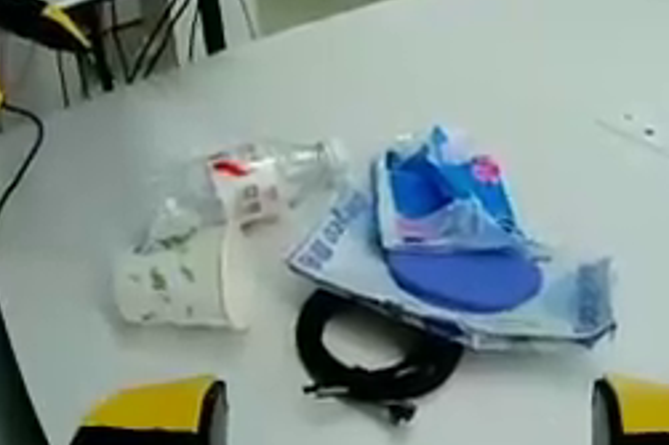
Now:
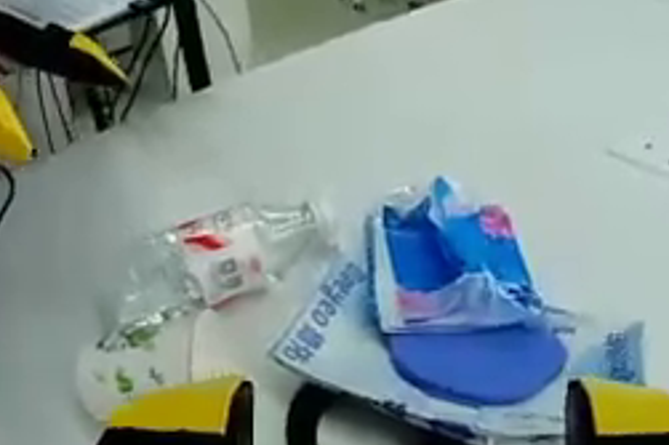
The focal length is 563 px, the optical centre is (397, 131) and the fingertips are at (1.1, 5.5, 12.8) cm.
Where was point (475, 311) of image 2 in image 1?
[464, 234]
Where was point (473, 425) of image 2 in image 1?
[460, 322]
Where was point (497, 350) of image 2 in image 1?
[483, 268]
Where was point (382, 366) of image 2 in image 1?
[382, 276]
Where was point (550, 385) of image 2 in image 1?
[529, 300]
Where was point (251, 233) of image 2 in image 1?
[272, 166]
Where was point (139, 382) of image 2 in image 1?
[170, 283]
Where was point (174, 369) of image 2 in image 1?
[205, 269]
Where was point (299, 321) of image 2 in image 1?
[312, 237]
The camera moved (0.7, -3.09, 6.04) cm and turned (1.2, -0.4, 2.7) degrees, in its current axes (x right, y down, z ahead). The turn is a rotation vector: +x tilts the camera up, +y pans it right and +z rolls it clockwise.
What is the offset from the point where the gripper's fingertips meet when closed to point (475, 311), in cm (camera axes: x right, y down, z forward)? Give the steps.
In image 1: (464, 234)
Lens distortion: too large to triangulate
Depth by eye ≈ 31.8 cm
Right of the camera ≈ 4.5 cm
Down from the camera ≈ 10.6 cm
From the fingertips = (right, down, depth) − fingertips = (4.5, 10.6, 31.8) − (1.1, 5.5, 12.8) = (3.4, 5.1, 19.0) cm
Would the fingertips close on that exact spot? no
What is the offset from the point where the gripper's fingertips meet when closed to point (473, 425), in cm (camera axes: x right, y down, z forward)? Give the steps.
In image 1: (460, 322)
Lens distortion: too large to triangulate
Depth by eye ≈ 25.2 cm
Right of the camera ≈ 3.7 cm
Down from the camera ≈ 14.7 cm
From the fingertips = (right, down, depth) − fingertips = (3.7, 14.7, 25.2) − (1.1, 5.5, 12.8) = (2.6, 9.2, 12.4) cm
Would the fingertips close on that exact spot? no
